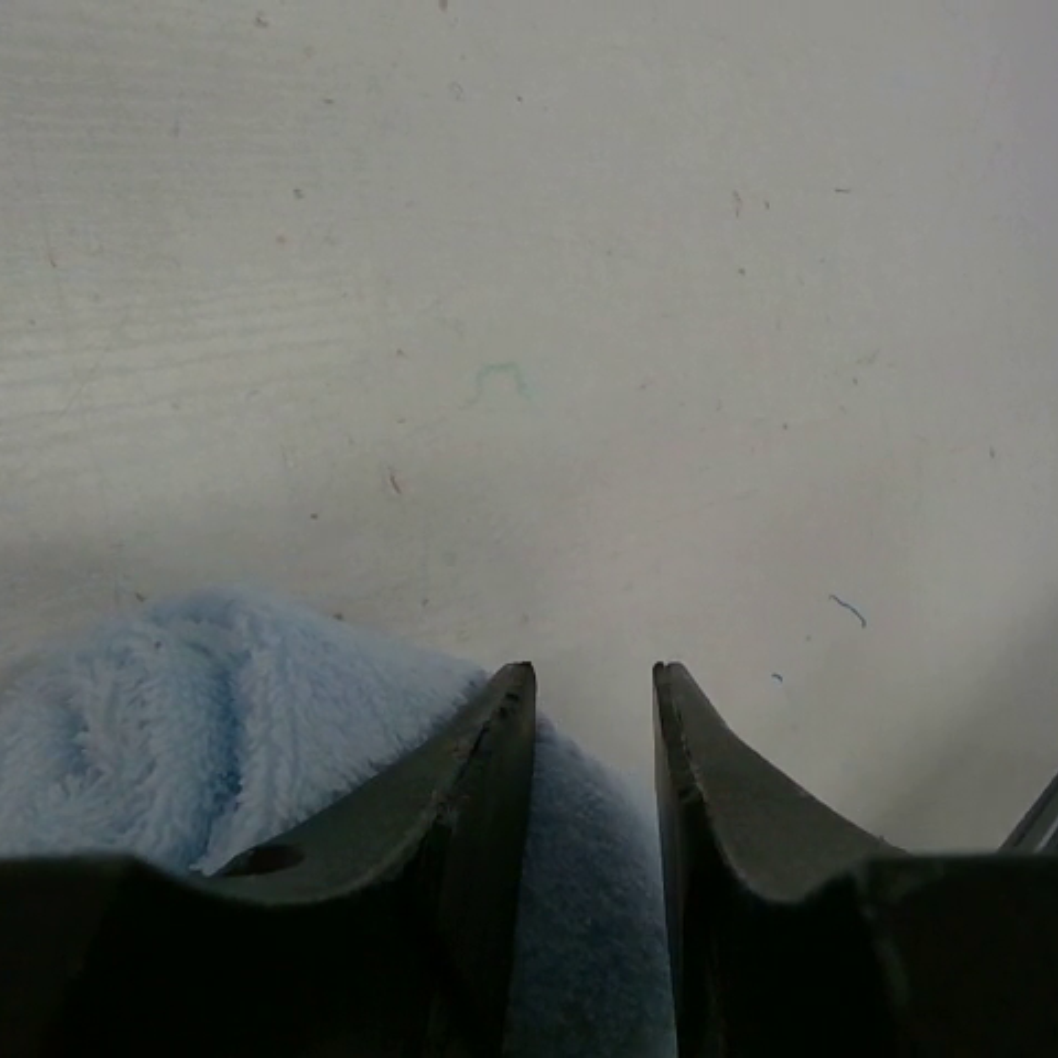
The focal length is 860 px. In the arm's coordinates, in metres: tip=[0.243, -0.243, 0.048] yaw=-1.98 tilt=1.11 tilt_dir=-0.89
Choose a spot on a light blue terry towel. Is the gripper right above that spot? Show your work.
Light blue terry towel: at (175, 739)
Going straight down, the gripper lands at: (459, 663)
Gap right in the image ≈ -0.060 m
Gap up in the image ≈ -0.007 m
Image right, in the arm's axes = (cos(yaw), sin(yaw)) = (cos(-1.98), sin(-1.98)) = (-0.398, -0.917)
Image up, in the arm's axes = (-sin(yaw), cos(yaw)) = (0.917, -0.398)
Move = gap right × image right + gap up × image up = -0.060 × (-0.398, -0.917) + (-0.007) × (0.917, -0.398) = (0.017, 0.058) m
Target = tip + move = (0.243, -0.243) + (0.017, 0.058) = (0.260, -0.185) m
Length of the move = √(0.017² + 0.058²) = 0.060 m
Lined up (within 0.02 m)? 0.060 ≥ 0.02, so no
